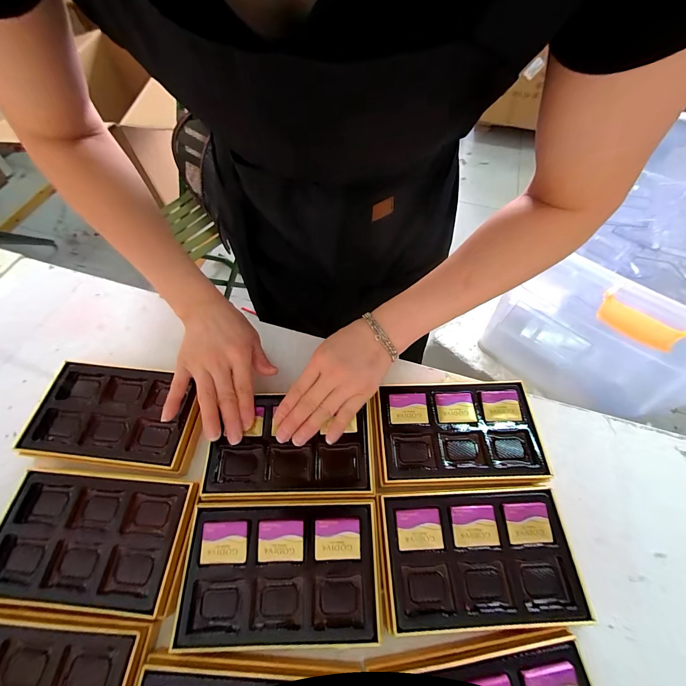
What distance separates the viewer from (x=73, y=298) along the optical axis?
0.438m

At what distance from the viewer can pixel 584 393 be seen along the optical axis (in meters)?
0.774

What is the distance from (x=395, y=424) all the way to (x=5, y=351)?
0.493m

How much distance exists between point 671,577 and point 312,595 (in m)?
0.326

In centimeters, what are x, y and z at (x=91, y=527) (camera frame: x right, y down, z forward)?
(-22.8, 16.7, 28.6)

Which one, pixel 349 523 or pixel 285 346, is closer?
pixel 349 523

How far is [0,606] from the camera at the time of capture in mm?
258

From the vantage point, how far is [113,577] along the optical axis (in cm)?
26.7

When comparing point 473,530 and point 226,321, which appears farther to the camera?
point 226,321

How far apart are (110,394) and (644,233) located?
1280mm

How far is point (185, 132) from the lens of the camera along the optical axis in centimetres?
101.0

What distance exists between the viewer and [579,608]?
258mm

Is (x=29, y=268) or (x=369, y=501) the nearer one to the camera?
(x=369, y=501)

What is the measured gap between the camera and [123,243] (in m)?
0.331

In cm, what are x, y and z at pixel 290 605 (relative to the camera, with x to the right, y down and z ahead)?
(-4.3, 21.6, 25.9)

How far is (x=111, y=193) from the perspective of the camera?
12.45 inches

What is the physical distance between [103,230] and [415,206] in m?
0.351

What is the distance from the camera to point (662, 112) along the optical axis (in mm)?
187

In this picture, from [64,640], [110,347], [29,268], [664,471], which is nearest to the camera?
[64,640]

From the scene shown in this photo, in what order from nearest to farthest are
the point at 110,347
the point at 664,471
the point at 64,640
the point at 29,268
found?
the point at 64,640 → the point at 664,471 → the point at 110,347 → the point at 29,268

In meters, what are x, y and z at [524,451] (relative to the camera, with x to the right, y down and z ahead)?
(0.184, 0.110, 0.320)

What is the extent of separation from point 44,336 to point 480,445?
545 millimetres

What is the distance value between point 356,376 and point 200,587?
0.224m
